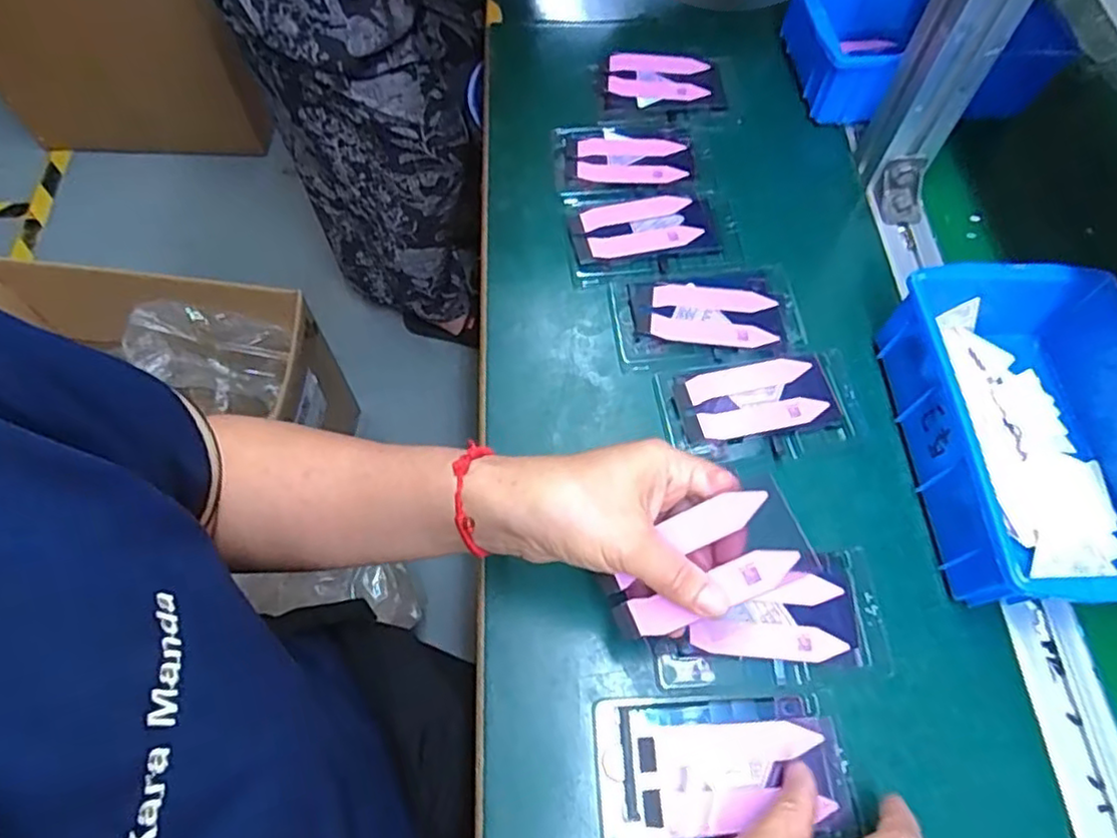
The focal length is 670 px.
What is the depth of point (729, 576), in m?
0.32
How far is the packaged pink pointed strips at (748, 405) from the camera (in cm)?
43.9
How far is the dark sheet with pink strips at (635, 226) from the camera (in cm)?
50.5
